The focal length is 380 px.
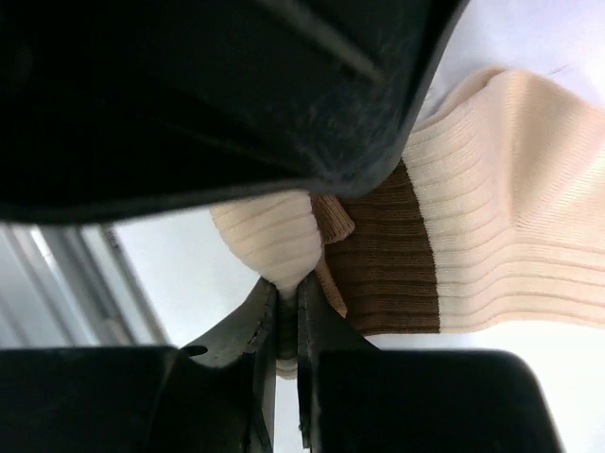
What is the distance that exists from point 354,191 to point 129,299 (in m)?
0.14

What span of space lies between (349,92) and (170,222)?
0.13m

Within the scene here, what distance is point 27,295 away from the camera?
7.58 inches

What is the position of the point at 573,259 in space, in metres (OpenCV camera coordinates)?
(0.094, 0.010, 0.130)

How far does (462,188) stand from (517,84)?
0.120 ft

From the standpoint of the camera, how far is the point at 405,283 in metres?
0.14

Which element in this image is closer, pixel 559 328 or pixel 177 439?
pixel 177 439

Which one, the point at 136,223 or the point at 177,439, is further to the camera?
the point at 136,223

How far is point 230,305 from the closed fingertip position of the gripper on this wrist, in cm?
3.9

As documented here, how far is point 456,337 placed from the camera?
0.15 meters

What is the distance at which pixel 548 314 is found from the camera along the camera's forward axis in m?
0.14

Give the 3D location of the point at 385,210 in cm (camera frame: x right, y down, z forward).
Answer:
(2.9, -0.7, 13.4)

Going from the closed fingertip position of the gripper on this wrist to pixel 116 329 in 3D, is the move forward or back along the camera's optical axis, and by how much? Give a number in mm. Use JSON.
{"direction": "forward", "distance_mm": 39}

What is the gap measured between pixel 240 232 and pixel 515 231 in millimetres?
95

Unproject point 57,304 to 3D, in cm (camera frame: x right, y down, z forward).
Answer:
(-12.7, 3.9, 19.0)

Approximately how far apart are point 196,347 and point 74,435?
0.04 meters

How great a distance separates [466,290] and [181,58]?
124mm

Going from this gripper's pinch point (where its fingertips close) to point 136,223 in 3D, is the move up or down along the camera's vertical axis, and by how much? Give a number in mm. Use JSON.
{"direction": "up", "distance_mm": 22}

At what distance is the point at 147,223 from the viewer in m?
0.17

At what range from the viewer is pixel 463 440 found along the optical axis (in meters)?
0.03

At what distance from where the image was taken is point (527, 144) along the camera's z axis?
0.12 m

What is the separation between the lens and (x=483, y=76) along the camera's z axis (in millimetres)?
124

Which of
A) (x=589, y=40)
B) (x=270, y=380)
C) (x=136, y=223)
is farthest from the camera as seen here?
(x=136, y=223)

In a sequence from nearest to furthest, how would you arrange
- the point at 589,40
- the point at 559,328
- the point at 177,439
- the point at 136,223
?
the point at 177,439 < the point at 589,40 < the point at 559,328 < the point at 136,223

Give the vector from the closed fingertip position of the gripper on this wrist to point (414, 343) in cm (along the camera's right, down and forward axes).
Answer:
(5.0, 2.8, 0.4)

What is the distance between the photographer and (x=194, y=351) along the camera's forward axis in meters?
0.07

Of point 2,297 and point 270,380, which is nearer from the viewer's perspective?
point 270,380
